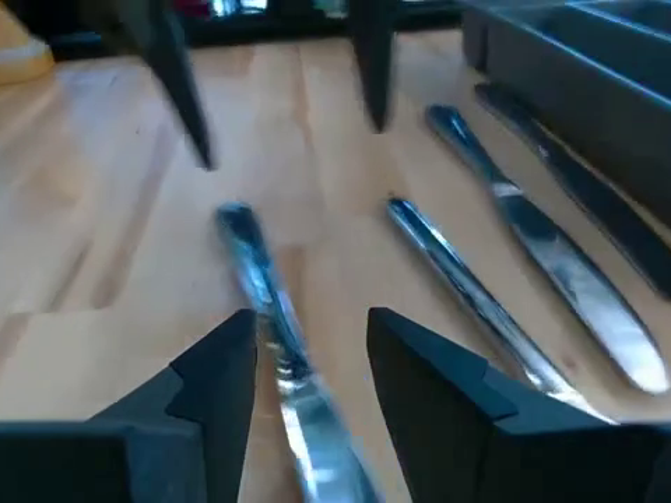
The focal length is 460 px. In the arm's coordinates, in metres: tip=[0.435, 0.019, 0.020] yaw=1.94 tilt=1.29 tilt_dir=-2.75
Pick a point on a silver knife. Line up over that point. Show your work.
Silver knife: pixel (334, 479)
Where the gripper would land: (318, 417)
Gap right in the picture ≈ 0.003 m
Gap up in the picture ≈ -0.018 m
Picture right, in the arm's axes = (cos(yaw), sin(yaw)) = (cos(1.94), sin(1.94)) = (-0.361, 0.933)
Picture up, in the arm's axes = (-sin(yaw), cos(yaw)) = (-0.933, -0.361)
Move = gap right * picture right + gap up * picture up = 0.003 * (-0.361, 0.933) + (-0.018) * (-0.933, -0.361) = (0.016, 0.009) m
Goal = tip + move = (0.435, 0.019) + (0.016, 0.009) = (0.451, 0.028) m
Length of the move = sqrt(0.016^2 + 0.009^2) = 0.018 m
Lined up before moving (within 0.02 m)? 0.018 < 0.02, so yes
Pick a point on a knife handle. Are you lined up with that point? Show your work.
Knife handle: pixel (446, 120)
Where the gripper would land: (318, 417)
Gap right in the picture ≈ 0.095 m
Gap up in the picture ≈ 0.197 m
Picture right, in the arm's axes = (cos(yaw), sin(yaw)) = (cos(1.94), sin(1.94)) = (-0.361, 0.933)
Picture up, in the arm's axes = (-sin(yaw), cos(yaw)) = (-0.933, -0.361)
Move = gap right * picture right + gap up * picture up = 0.095 * (-0.361, 0.933) + 0.197 * (-0.933, -0.361) = (-0.218, 0.018) m
Goal = tip + move = (0.435, 0.019) + (-0.218, 0.018) = (0.217, 0.037) m
Length of the move = sqrt((-0.218)^2 + 0.018^2) = 0.219 m
Lined up (within 0.02 m)? 0.219 >= 0.02, so no
